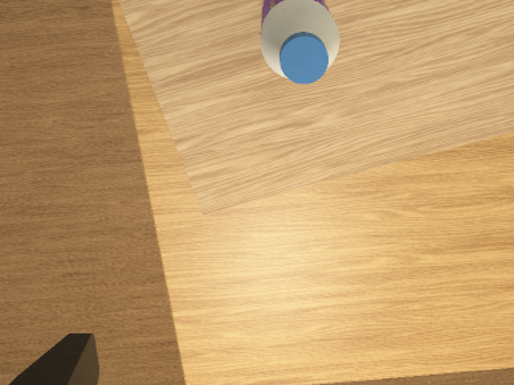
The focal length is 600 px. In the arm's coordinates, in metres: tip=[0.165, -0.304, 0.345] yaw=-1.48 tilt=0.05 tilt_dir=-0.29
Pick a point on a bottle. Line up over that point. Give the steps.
Bottle: at (300, 32)
Spot straight below the gripper: (285, 68)
Gap right in the image ≈ 0.009 m
Gap up in the image ≈ 0.020 m
Image right, in the arm's axes = (cos(yaw), sin(yaw)) = (cos(-1.48), sin(-1.48)) = (0.091, -0.996)
Image up, in the arm's axes = (-sin(yaw), cos(yaw)) = (0.996, 0.091)
Move = gap right × image right + gap up × image up = 0.009 × (0.091, -0.996) + 0.020 × (0.996, 0.091) = (0.021, -0.007) m
Goal = tip + move = (0.165, -0.304) + (0.021, -0.007) = (0.186, -0.311) m
Length of the move = √(0.021² + (-0.007)²) = 0.022 m
Lined up before moving (within 0.02 m)? 0.022 ≥ 0.02, so no
